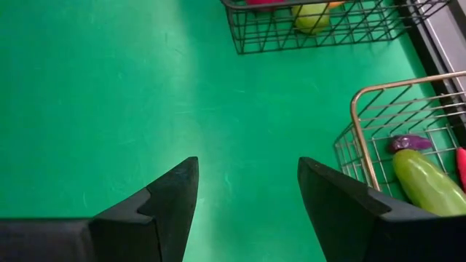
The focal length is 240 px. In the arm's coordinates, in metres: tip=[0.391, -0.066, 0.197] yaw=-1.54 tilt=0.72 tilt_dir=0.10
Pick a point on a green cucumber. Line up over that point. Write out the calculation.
Green cucumber: at (427, 181)
Going straight down, the gripper lands at: (249, 199)
Gap right in the picture ≈ 0.193 m
Gap up in the picture ≈ 0.016 m
Picture right, in the arm's axes = (cos(yaw), sin(yaw)) = (cos(-1.54), sin(-1.54)) = (0.031, -1.000)
Picture up, in the arm's axes = (-sin(yaw), cos(yaw)) = (1.000, 0.031)
Move = gap right * picture right + gap up * picture up = 0.193 * (0.031, -1.000) + 0.016 * (1.000, 0.031) = (0.022, -0.193) m
New position = tip + move = (0.391, -0.066) + (0.022, -0.193) = (0.413, -0.259) m
Distance to move = sqrt(0.022^2 + (-0.193)^2) = 0.194 m
Lined up before the move (within 0.02 m)? 0.194 >= 0.02, so no
